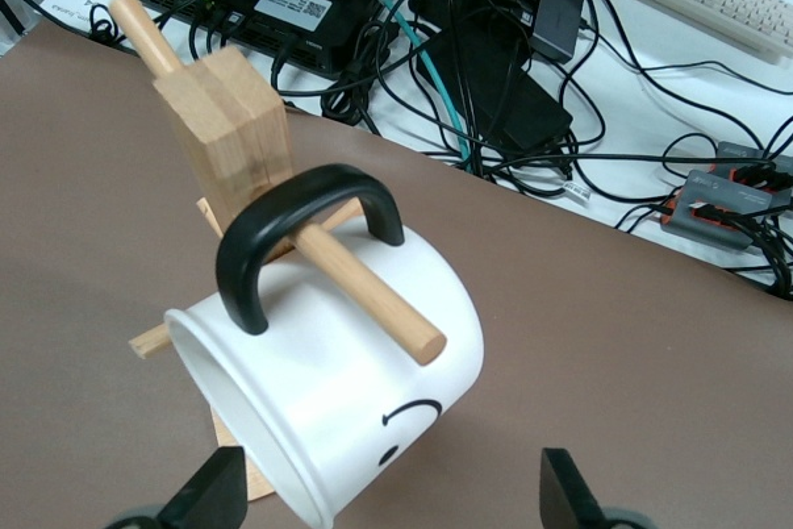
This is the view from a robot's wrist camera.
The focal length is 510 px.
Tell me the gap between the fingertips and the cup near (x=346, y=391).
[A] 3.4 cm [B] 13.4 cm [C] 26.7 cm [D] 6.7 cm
A
